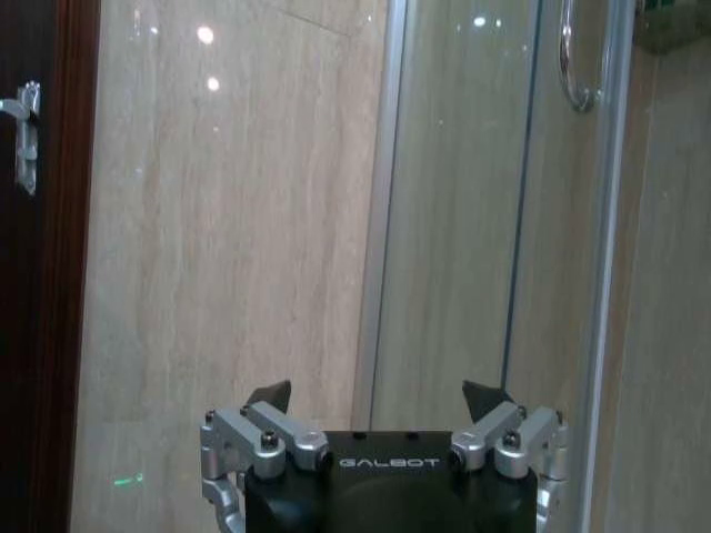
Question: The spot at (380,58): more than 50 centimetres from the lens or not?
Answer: Yes

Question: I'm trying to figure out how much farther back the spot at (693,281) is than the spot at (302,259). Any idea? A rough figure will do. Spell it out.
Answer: Twenty-one centimetres

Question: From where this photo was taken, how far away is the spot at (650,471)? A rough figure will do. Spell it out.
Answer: One hundred two centimetres

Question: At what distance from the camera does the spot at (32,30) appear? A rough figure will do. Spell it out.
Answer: Sixty-five centimetres

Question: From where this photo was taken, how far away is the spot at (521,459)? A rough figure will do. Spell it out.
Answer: Thirteen centimetres

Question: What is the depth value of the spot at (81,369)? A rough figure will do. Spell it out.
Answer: Sixty-two centimetres

